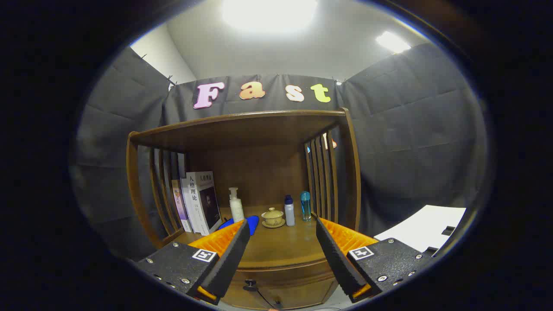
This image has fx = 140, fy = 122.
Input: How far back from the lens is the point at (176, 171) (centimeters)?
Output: 42
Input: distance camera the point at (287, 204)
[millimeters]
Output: 474
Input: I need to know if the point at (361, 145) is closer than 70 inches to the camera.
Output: Yes.
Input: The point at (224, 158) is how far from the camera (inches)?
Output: 23
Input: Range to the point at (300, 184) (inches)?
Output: 24
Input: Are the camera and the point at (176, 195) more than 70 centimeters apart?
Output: No.
